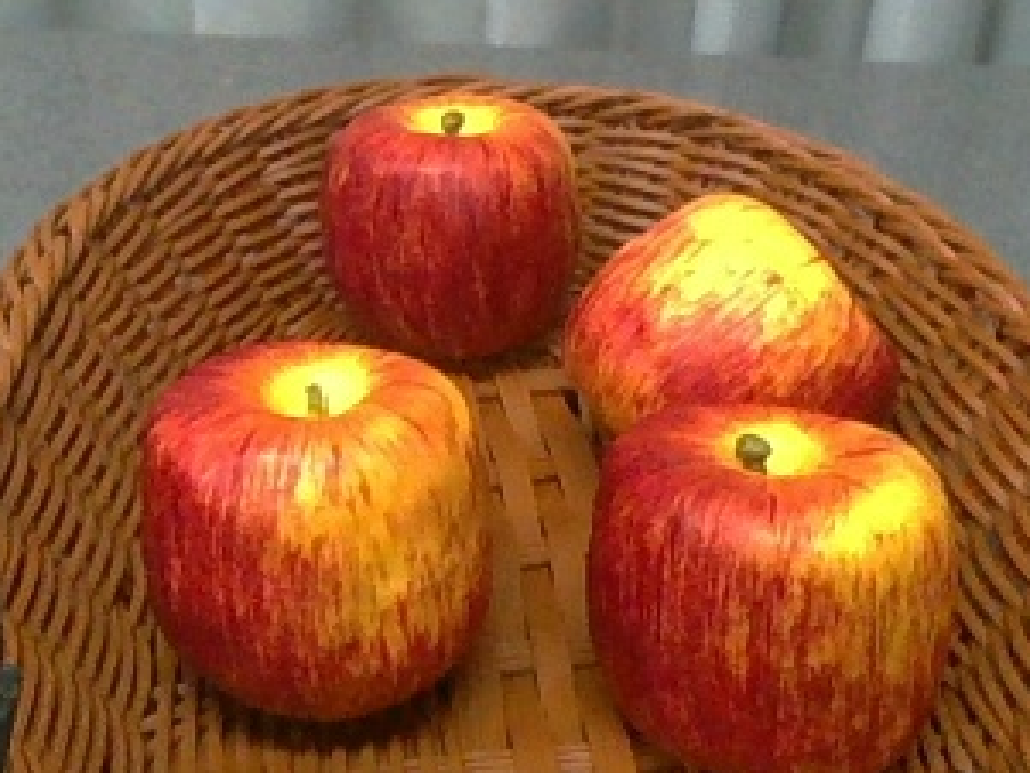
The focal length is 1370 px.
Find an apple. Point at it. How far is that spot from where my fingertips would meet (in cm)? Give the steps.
Where the fingertips would meet: pixel (561, 538), depth ≈ 10.2 cm
Apple: pixel (771, 569), depth ≈ 22.7 cm
Ahead = object depth − fingertip depth = 22.7 − 10.2 = 12.5 cm
Right of the fingertips ≈ 4.8 cm
Down from the fingertips ≈ 2.8 cm
Distance = √(ahead² + right² + down²) = √(12.5² + 4.8² + 2.8²) = 13.7 cm
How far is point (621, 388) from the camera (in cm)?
30.1
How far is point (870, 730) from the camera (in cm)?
23.6
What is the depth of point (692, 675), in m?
0.237
